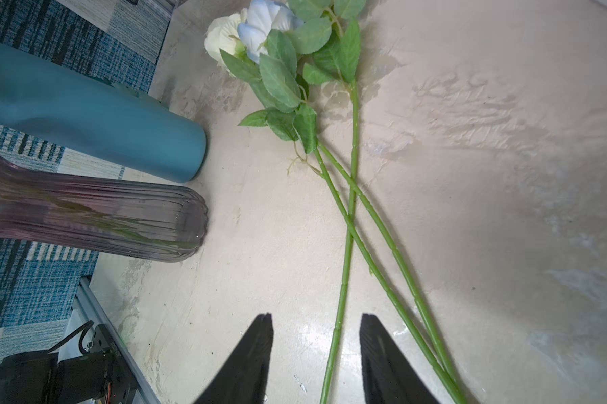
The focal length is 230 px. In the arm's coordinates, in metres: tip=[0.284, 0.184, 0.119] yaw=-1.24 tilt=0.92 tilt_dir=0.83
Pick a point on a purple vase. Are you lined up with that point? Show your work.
Purple vase: pixel (121, 217)
Spot straight below the gripper: (388, 305)
Error right in the picture ≈ -0.272 m
Error up in the picture ≈ 0.079 m
Picture right, in the arm's axes = (cos(yaw), sin(yaw)) = (cos(-1.24), sin(-1.24)) = (0.325, -0.946)
Picture up, in the arm's axes = (-sin(yaw), cos(yaw)) = (0.946, 0.325)
Move = error right × picture right + error up × picture up = -0.272 × (0.325, -0.946) + 0.079 × (0.946, 0.325) = (-0.014, 0.283) m
Target = tip + move = (0.284, 0.184) + (-0.014, 0.283) = (0.270, 0.467) m
Length of the move = √((-0.014)² + 0.283²) = 0.283 m
Lined up (within 0.02 m)? 0.283 ≥ 0.02, so no
